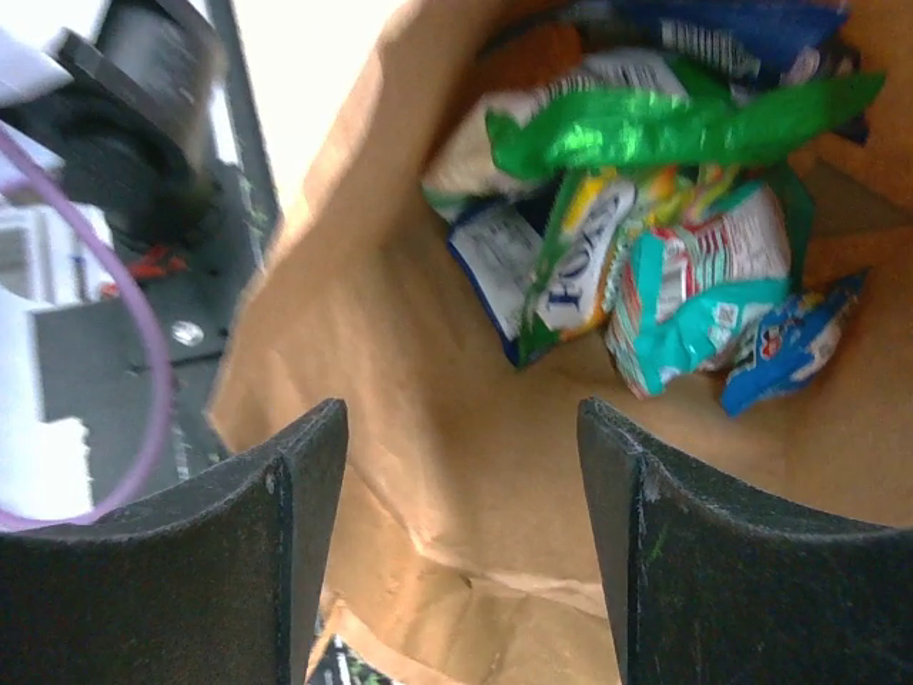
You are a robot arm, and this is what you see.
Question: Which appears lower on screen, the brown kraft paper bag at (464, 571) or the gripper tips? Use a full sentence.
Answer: In the shot, the brown kraft paper bag at (464, 571) appears lower than the gripper tips.

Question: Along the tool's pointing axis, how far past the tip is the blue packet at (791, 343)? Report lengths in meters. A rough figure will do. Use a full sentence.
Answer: The gripper's remaining advance to be level with the blue packet at (791, 343) is 0.10 meters.

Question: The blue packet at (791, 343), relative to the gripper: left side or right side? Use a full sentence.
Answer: Compared with the jaws, the blue packet at (791, 343) is off to the right.

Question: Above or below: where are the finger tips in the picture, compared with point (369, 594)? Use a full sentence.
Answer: In the picture, the finger tips are above point (369, 594).

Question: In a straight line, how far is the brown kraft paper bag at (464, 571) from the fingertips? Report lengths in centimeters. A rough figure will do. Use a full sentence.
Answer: The gap from the gripper tips to the brown kraft paper bag at (464, 571) is around 12 centimeters.

